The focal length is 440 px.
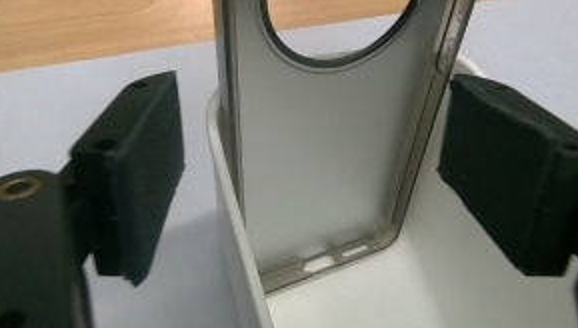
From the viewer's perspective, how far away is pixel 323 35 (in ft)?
0.893

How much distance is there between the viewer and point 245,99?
12.6cm

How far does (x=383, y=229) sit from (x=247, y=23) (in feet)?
0.439

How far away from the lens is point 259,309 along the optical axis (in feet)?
0.343

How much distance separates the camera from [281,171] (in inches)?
6.10

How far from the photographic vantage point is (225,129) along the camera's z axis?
0.129 m

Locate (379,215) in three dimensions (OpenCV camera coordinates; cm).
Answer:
(4.2, 2.4, 20.5)

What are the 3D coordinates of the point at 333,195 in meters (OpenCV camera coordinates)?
(0.018, 0.013, 0.179)

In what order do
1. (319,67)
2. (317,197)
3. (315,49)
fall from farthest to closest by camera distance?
(315,49) → (317,197) → (319,67)

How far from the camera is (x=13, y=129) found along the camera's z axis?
215 mm

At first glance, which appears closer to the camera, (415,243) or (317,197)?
(317,197)

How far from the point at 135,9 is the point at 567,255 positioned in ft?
0.927

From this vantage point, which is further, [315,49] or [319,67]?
[315,49]

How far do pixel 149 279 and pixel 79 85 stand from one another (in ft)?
0.370

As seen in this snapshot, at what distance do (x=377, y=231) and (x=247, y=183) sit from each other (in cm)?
8.8

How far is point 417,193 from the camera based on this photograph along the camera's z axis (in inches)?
7.69

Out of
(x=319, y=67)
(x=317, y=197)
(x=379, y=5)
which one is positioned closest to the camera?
(x=319, y=67)

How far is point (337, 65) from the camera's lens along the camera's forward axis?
5.32 inches

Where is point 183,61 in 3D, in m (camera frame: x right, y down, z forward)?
(-0.061, -0.060, 0.249)

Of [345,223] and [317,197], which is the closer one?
[317,197]

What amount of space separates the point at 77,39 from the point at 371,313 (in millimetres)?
236

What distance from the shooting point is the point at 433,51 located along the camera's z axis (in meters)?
0.145

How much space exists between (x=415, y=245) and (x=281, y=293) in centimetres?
6.7
